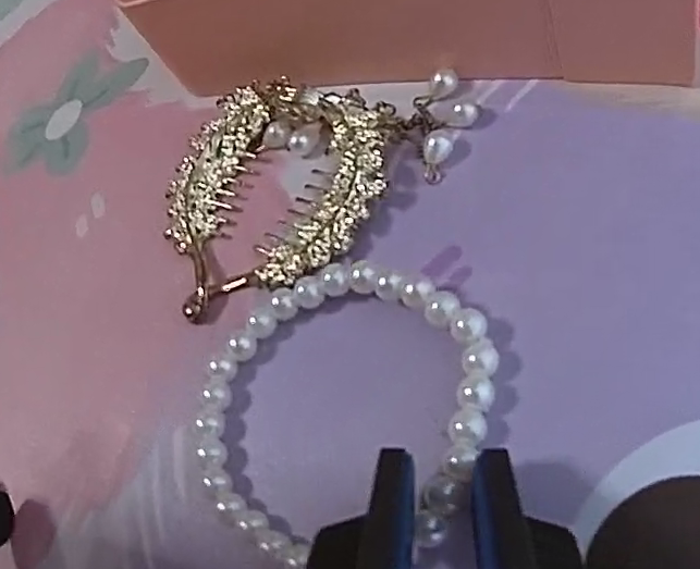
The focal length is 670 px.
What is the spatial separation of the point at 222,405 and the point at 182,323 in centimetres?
3.1

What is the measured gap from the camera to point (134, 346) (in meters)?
0.182

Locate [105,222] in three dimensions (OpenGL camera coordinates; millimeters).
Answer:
(-83, 21, -214)

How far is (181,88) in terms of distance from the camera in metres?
0.234

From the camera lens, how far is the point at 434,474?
133 millimetres

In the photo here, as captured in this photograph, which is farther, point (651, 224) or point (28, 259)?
point (28, 259)

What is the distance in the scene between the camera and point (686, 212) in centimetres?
13.8

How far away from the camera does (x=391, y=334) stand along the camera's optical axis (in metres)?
0.153

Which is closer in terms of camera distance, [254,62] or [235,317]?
[235,317]

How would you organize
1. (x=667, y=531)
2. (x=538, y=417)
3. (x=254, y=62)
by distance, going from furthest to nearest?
(x=254, y=62) > (x=538, y=417) > (x=667, y=531)

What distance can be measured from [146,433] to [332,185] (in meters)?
0.082

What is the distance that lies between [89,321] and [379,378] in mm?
99

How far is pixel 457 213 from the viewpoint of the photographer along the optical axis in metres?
0.161

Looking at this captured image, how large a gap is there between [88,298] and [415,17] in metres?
0.128

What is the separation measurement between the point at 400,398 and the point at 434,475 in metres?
0.020

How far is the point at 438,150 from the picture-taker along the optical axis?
167 mm

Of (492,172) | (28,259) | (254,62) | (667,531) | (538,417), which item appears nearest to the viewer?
(667,531)

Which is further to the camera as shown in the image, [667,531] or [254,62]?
[254,62]

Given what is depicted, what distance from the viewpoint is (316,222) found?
17.2cm

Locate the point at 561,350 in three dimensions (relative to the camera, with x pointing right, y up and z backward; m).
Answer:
(0.044, -0.014, -0.135)

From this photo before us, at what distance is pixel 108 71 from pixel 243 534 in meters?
0.207

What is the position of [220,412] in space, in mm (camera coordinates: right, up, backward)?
(-32, -31, -159)

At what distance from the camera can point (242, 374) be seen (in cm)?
16.3
